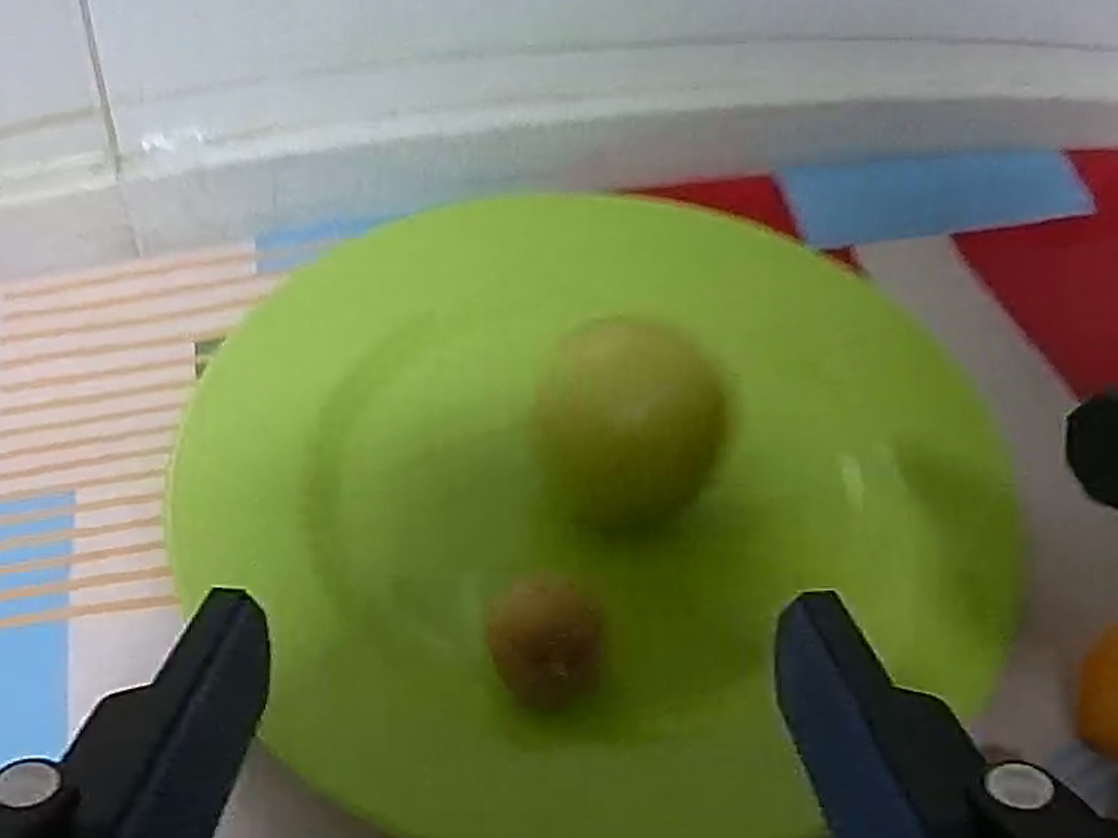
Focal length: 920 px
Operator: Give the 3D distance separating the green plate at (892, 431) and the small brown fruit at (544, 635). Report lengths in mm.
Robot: The distance of the green plate at (892, 431) from the small brown fruit at (544, 635) is about 121 millimeters.
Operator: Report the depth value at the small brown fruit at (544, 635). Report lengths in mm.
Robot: The depth of the small brown fruit at (544, 635) is 179 millimeters.
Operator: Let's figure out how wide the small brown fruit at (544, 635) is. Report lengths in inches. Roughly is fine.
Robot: The estimated width of the small brown fruit at (544, 635) is 1 inch.
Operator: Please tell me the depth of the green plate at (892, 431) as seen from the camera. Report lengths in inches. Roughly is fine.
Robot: In camera coordinates, the green plate at (892, 431) has a depth of 9 inches.
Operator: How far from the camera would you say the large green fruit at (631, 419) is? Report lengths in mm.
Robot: The distance from the camera to the large green fruit at (631, 419) is 208 millimeters.
